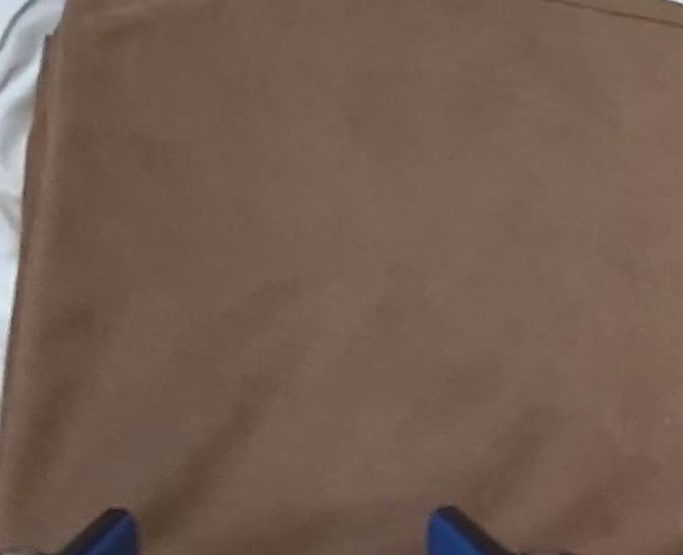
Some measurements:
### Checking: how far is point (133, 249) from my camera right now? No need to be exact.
0.22 metres

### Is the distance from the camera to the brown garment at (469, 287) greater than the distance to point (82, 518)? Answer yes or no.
Yes

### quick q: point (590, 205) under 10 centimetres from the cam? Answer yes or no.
No

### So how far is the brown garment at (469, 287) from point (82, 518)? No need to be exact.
0.15 metres

